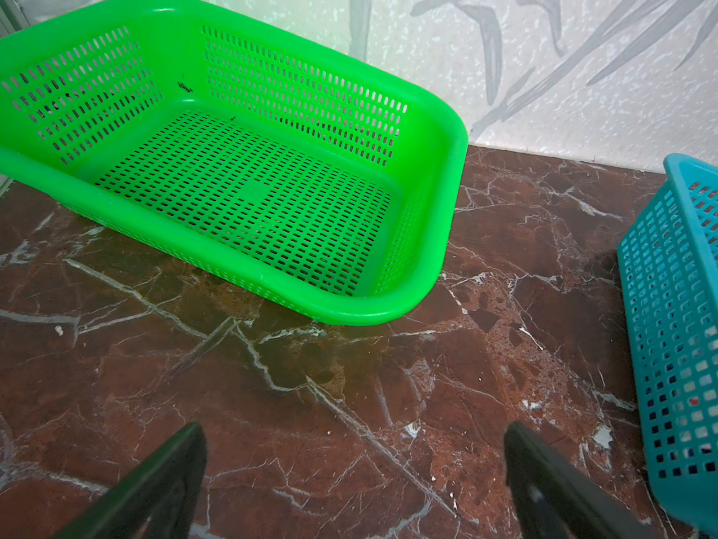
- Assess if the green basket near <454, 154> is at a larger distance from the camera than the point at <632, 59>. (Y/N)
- N.
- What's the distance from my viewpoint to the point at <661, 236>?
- 12.0 in.
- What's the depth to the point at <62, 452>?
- 7.6 in.
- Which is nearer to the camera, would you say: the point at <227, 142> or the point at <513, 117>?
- The point at <227, 142>.
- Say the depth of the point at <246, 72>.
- 13.7 in.
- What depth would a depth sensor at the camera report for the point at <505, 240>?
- 14.5 in.
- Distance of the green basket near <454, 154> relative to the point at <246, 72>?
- 10.1 in.
